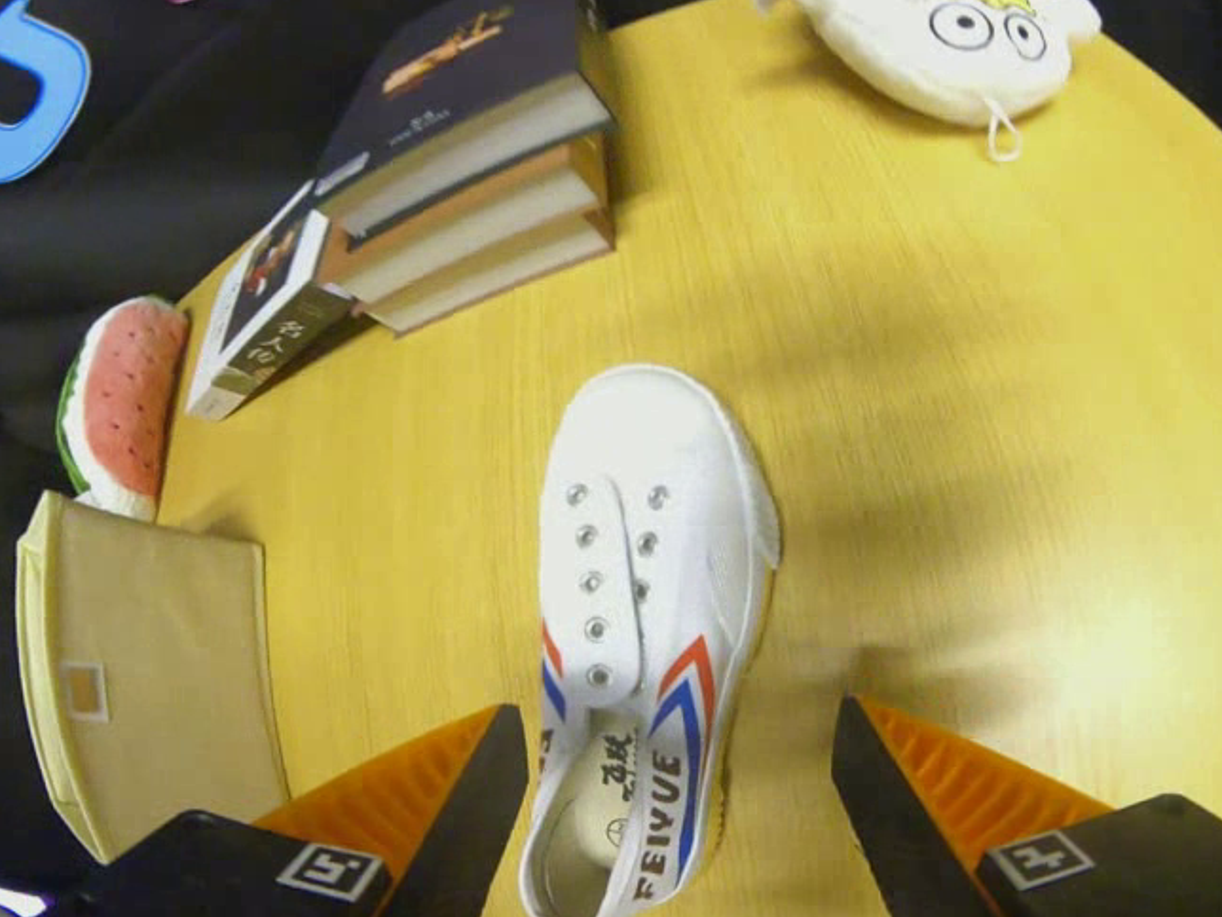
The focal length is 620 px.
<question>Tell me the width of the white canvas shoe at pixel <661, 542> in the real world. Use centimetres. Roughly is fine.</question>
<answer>Looks like 7 centimetres.</answer>
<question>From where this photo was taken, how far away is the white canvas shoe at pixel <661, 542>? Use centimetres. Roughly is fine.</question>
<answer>22 centimetres from the camera.</answer>
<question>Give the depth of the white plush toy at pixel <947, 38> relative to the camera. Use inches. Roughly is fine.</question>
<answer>I'd say 8 inches.</answer>
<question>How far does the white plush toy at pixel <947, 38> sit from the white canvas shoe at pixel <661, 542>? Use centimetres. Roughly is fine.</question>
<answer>Close to 29 centimetres.</answer>
